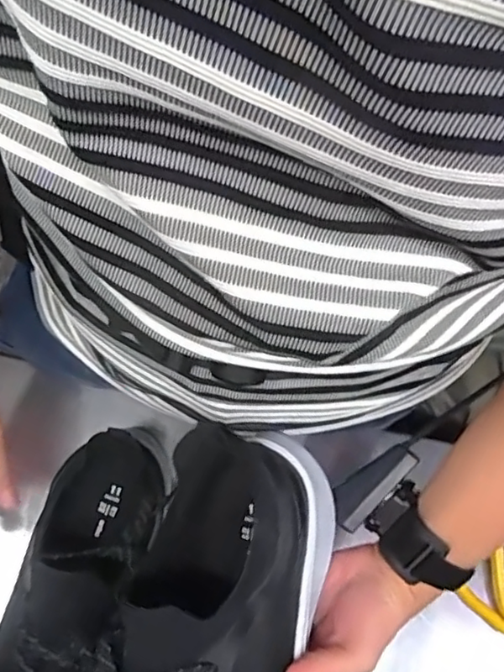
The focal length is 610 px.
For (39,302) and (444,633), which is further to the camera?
(444,633)

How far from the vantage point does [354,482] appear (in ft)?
1.38

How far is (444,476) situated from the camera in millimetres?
386

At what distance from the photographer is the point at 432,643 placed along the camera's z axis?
0.53m

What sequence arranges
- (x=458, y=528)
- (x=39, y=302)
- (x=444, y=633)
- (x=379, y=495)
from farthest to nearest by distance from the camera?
1. (x=444, y=633)
2. (x=39, y=302)
3. (x=379, y=495)
4. (x=458, y=528)

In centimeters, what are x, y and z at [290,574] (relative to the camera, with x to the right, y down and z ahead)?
(2.3, 14.5, 35.9)

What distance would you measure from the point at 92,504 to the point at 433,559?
267 mm

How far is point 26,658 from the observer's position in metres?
0.38

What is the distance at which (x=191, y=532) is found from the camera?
386 millimetres

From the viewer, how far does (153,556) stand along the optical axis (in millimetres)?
355

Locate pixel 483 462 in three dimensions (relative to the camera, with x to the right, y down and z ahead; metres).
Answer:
(0.136, 0.076, 0.368)

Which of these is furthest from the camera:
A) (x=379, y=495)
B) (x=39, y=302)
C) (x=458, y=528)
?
(x=39, y=302)

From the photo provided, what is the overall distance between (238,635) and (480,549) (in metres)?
0.15

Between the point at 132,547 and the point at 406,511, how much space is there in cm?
18.6

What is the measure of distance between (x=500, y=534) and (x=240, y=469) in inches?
6.26

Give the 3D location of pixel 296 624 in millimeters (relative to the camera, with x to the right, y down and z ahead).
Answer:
(27, 178, 360)

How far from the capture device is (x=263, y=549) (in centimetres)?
34.4

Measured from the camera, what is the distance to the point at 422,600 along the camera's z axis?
386 millimetres

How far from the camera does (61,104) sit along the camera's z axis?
8.91 inches

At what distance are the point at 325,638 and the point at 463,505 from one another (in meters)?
0.12

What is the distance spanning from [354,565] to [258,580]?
9.3 cm

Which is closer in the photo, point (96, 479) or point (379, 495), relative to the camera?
point (379, 495)

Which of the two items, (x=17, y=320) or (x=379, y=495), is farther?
(x=17, y=320)
